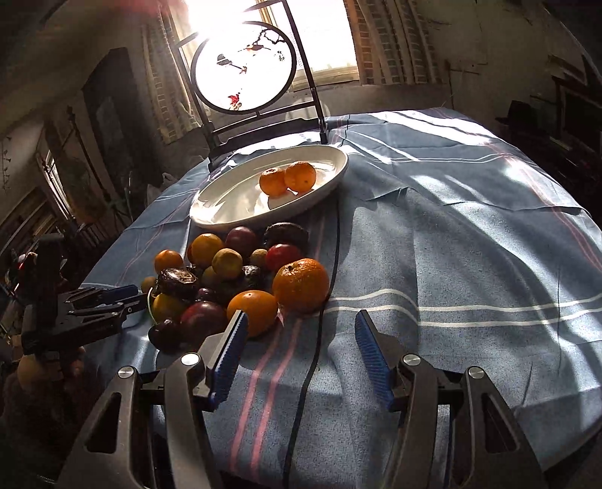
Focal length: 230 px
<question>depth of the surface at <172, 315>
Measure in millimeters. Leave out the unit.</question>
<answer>174</answer>
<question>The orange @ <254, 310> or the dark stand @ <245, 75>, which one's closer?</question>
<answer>orange</answer>
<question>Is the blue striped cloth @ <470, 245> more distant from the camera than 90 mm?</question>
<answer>Yep.</answer>
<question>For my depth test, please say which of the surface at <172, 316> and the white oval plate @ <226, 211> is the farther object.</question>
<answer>white oval plate @ <226, 211></answer>
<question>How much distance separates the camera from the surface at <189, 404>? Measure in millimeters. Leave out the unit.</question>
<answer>52</answer>
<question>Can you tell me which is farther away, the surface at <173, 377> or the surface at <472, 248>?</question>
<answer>surface at <472, 248></answer>
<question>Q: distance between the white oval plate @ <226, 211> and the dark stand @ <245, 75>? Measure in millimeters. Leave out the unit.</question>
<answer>452</answer>
